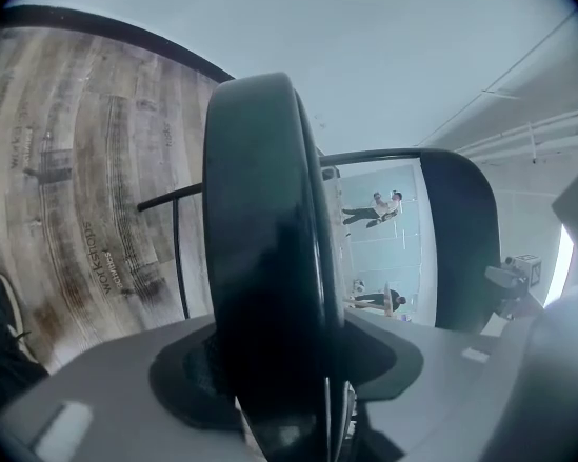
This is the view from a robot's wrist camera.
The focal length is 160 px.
Query: Would you say the surface at (261,163) sits under 0.17 metres away from the camera?
Result: Yes.
Query: the camera and the padded seat @ (265,232) less than 0.032 metres apart?
Result: No.
Query: Work out how far the surface at (360,139) is from the camera's viewpoint.
Result: Approx. 2.19 metres.
Query: What's the depth of the surface at (377,256) in this frame?
Result: Approx. 4.50 metres.
Query: The surface at (414,285) and the surface at (413,326): which is further from the camera?
Result: The surface at (414,285).
Query: Looking at this photo, what's the depth of the surface at (392,187)?
Result: Approx. 4.07 metres.
Query: what is distance of the surface at (350,187) to the camera
Result: Approx. 4.55 metres.
